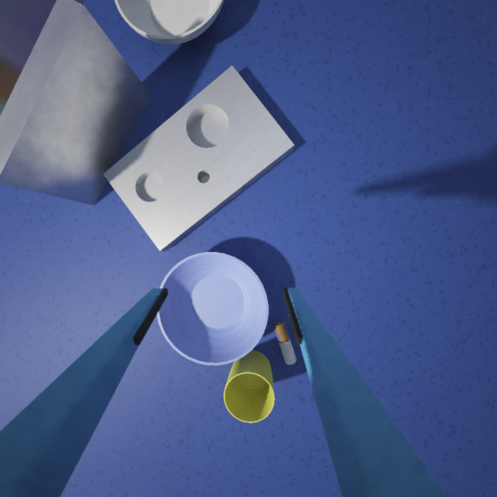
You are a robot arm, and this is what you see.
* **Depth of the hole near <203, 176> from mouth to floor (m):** 0.016 metres
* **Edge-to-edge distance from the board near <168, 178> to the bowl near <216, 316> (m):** 0.034 metres
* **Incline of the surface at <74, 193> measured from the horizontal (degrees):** 90°
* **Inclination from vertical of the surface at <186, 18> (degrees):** 90°
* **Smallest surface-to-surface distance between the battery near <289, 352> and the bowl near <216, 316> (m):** 0.022 metres
